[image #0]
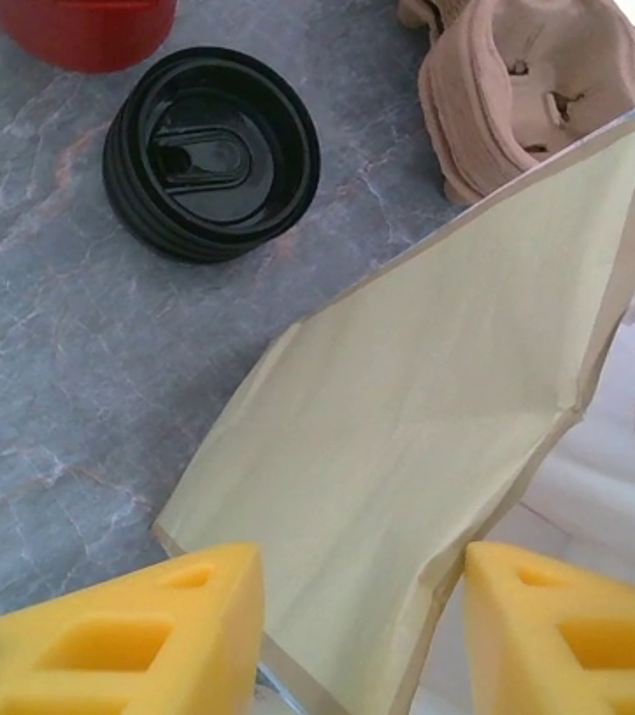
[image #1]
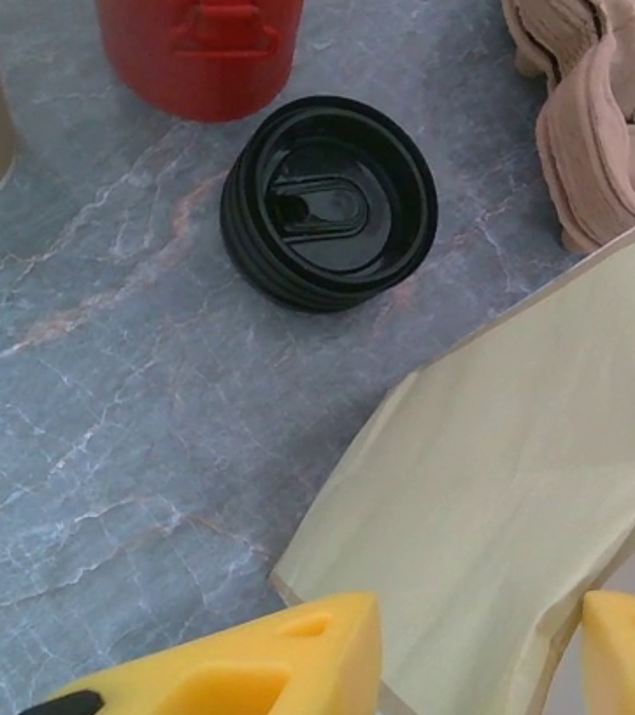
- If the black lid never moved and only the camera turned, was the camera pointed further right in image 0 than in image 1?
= yes
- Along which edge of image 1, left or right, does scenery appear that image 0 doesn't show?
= left
